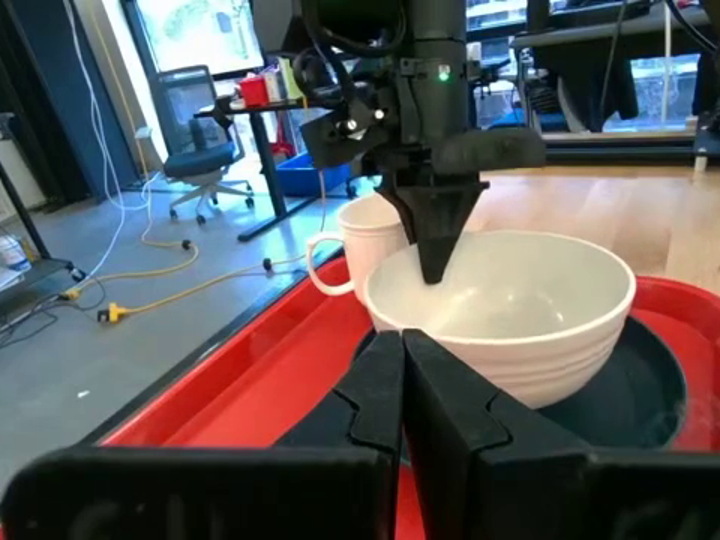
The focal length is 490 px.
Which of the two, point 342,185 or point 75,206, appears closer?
point 342,185

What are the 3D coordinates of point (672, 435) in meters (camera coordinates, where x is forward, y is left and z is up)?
(0.240, -0.155, -0.083)

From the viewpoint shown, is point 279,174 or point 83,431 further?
point 279,174

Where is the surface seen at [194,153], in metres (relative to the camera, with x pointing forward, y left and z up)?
(3.554, 1.222, 0.855)

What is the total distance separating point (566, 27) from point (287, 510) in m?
1.265

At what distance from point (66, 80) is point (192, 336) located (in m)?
3.181

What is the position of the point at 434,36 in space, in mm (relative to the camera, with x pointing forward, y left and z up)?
(303, -46, 145)

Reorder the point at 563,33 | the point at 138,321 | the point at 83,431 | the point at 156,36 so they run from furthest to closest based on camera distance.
the point at 156,36 > the point at 138,321 > the point at 83,431 > the point at 563,33

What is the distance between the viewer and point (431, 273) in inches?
13.62

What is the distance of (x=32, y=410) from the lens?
189.9cm

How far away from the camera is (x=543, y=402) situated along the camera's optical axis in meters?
0.252

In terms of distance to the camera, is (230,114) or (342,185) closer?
(230,114)

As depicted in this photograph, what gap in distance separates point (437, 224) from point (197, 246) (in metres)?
3.073

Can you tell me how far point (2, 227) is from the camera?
3.710 metres

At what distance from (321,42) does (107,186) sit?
4844 mm

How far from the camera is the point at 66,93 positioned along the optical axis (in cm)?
407.5

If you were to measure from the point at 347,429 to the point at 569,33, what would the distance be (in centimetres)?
116.7

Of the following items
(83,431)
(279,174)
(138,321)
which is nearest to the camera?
(83,431)

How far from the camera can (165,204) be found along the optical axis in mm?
4128

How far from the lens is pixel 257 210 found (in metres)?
3.618

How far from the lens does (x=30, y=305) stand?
276.8 centimetres

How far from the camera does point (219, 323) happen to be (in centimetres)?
226.5

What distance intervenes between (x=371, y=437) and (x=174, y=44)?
4970 mm
